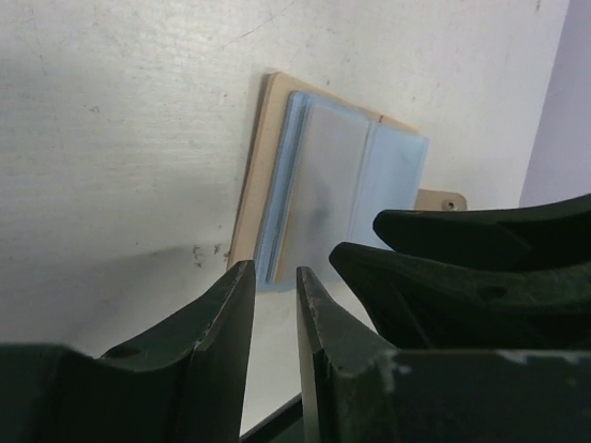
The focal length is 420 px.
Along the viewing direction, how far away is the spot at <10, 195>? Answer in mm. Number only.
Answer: 115
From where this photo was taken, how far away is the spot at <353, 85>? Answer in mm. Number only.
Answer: 235
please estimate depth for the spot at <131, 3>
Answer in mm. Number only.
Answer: 128
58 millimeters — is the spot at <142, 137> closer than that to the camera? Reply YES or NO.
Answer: NO.
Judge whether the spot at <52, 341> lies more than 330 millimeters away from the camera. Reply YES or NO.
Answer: NO.
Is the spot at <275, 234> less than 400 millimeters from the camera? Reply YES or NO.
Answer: YES.
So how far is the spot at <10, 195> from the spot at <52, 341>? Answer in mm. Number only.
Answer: 51
